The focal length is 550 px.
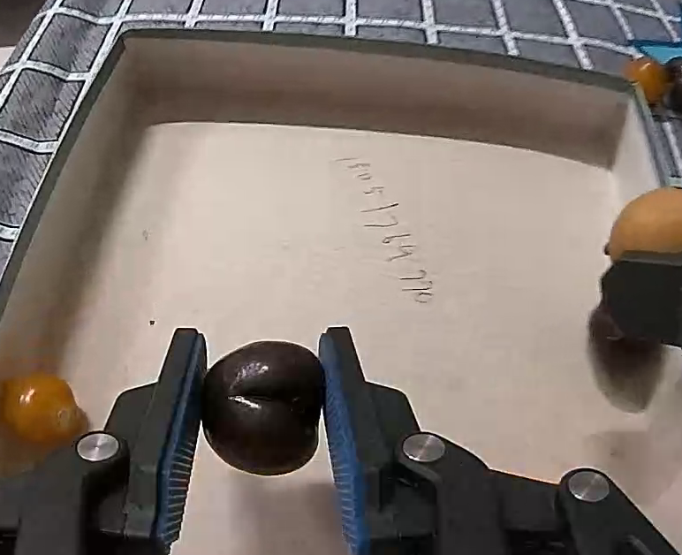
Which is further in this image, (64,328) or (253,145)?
(253,145)

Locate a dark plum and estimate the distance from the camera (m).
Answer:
(260,418), 0.106 m

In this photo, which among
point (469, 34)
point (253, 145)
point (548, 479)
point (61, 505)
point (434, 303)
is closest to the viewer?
point (61, 505)

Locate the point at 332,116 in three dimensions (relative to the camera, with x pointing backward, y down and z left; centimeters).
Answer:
(-20.6, -6.3, 0.3)

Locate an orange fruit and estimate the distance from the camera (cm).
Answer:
(39, 406), 13.6 cm

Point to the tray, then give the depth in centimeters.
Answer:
(99, 166), 18.2 centimeters

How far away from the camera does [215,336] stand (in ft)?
0.552

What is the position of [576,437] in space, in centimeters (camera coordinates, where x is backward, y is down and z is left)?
(-15.9, 5.2, -7.6)

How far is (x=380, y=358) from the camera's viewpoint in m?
0.168

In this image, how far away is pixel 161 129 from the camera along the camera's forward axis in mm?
203

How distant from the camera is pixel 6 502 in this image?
0.220 ft

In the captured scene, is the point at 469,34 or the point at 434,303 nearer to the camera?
the point at 434,303

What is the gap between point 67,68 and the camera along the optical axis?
219mm

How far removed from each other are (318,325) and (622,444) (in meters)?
0.110

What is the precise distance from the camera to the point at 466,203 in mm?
194

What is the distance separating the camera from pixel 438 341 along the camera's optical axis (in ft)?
0.562

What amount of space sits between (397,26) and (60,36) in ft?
0.547

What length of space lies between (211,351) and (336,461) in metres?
0.082

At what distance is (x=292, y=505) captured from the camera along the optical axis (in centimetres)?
14.7

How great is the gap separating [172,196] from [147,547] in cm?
14.5
